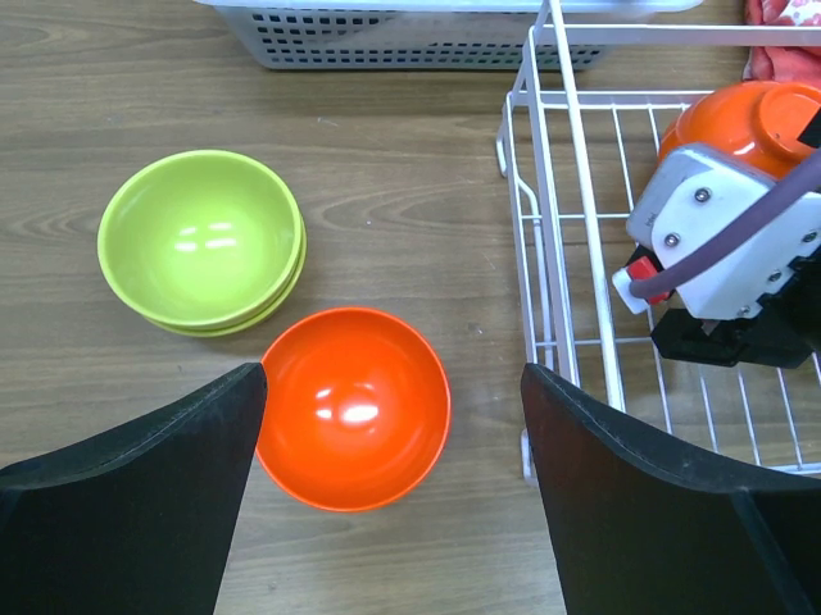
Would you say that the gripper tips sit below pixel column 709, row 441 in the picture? no
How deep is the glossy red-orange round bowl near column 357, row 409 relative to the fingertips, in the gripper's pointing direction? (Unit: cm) around 7.2 centimeters
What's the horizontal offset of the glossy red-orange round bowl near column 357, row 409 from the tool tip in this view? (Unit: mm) left: 28 millimeters
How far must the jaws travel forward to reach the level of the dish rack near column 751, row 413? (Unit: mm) around 89 millimeters
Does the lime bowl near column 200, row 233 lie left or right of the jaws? left
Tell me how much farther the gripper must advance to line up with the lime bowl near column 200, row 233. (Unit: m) around 0.160 meters
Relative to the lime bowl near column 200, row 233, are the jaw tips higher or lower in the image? lower
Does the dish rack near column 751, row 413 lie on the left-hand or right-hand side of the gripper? right
